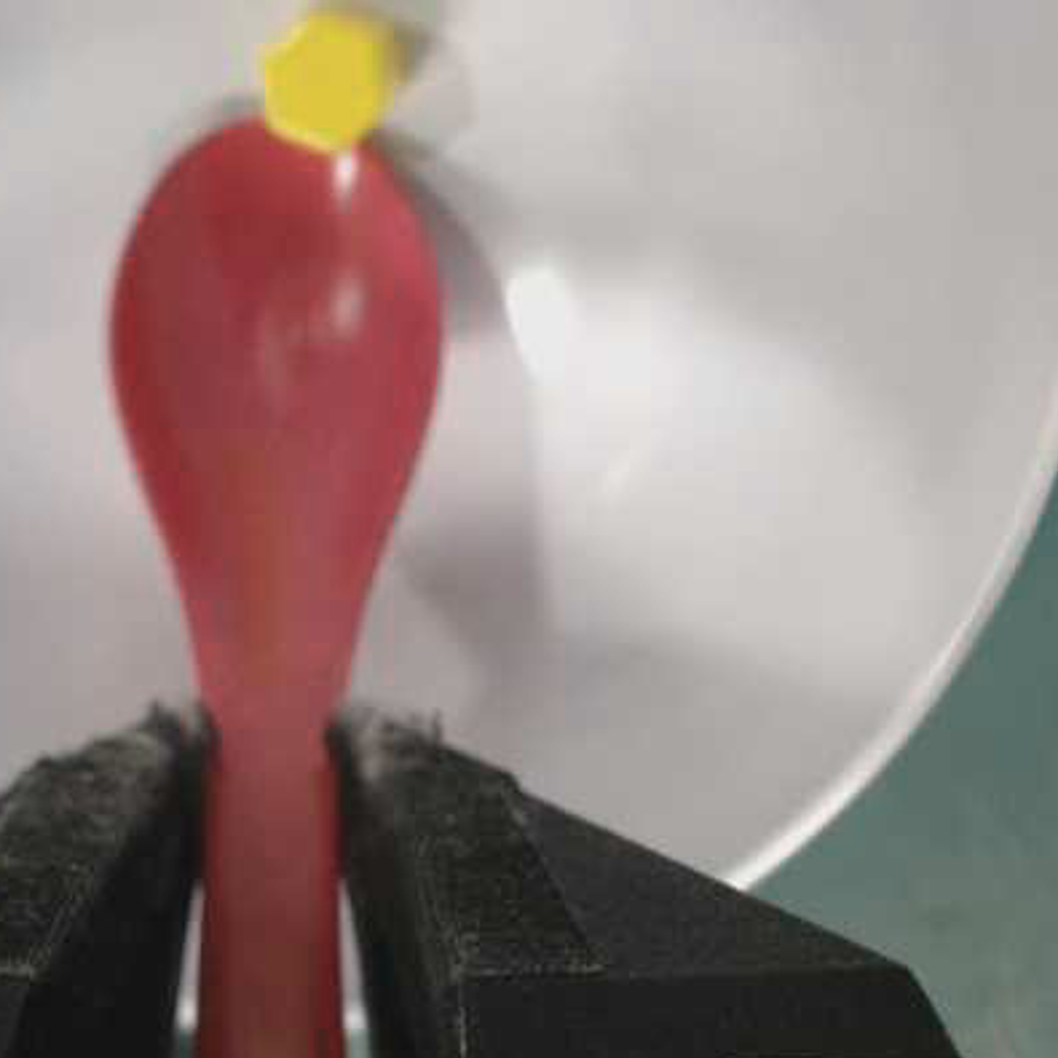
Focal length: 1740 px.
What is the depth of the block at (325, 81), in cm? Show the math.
Real span ≈ 1.5 cm
Endpoints: (263, 81), (397, 81)
Span in the image = 397 − 263 = 134 px
Distance from the camera = focal length × real span / span in the image = 1740 × 1.5 / 134 = 19.5 cm
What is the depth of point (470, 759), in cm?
13.2
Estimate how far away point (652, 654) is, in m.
0.19
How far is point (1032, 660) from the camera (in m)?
0.22
